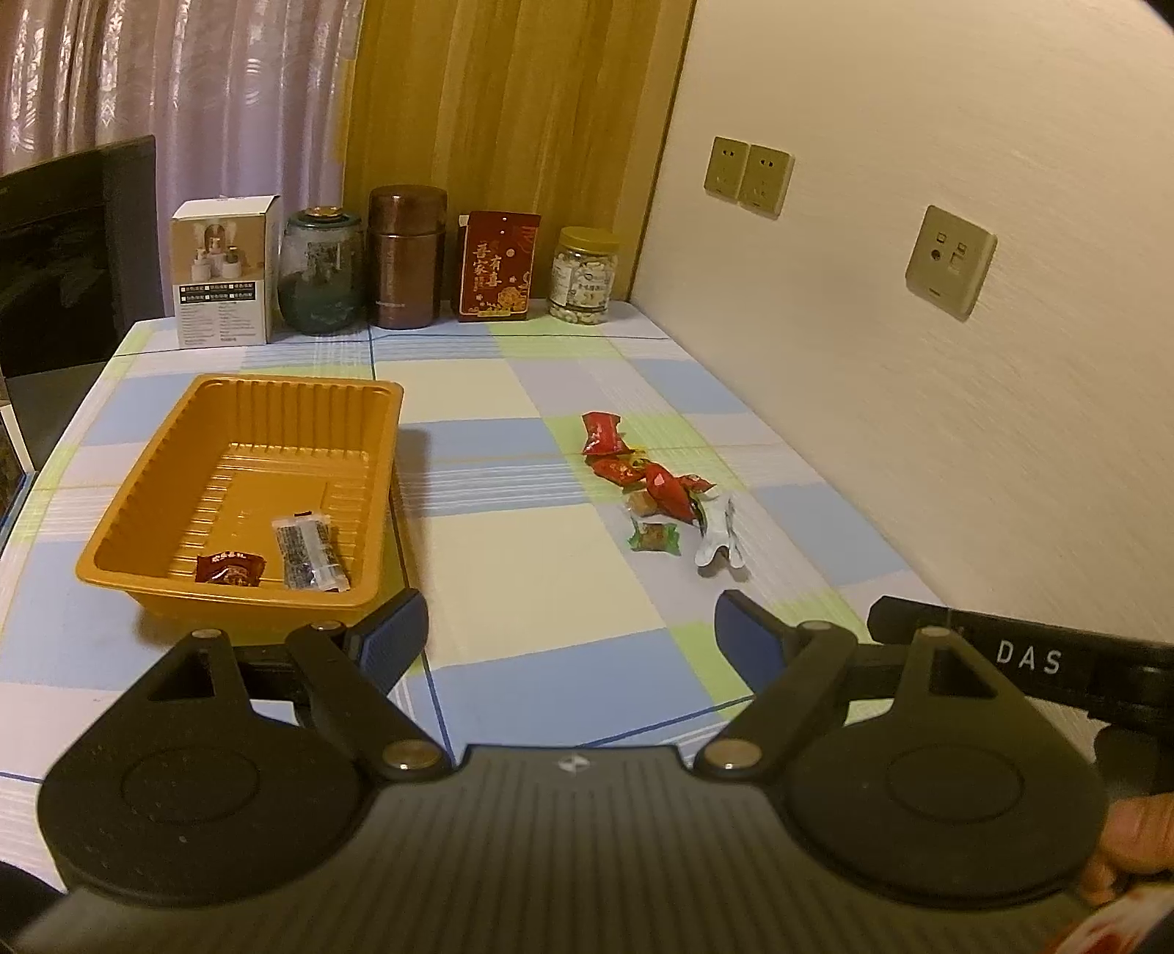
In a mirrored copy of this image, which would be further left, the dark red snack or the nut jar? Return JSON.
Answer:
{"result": "the nut jar"}
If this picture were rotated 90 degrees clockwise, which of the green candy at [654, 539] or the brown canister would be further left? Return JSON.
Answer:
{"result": "the green candy"}
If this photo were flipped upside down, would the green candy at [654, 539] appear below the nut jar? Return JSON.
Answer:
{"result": "no"}
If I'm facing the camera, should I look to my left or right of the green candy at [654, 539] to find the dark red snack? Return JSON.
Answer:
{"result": "right"}
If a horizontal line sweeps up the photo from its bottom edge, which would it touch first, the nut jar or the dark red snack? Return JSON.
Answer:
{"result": "the dark red snack"}
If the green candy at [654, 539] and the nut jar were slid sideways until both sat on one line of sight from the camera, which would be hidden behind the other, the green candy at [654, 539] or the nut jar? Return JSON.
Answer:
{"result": "the nut jar"}
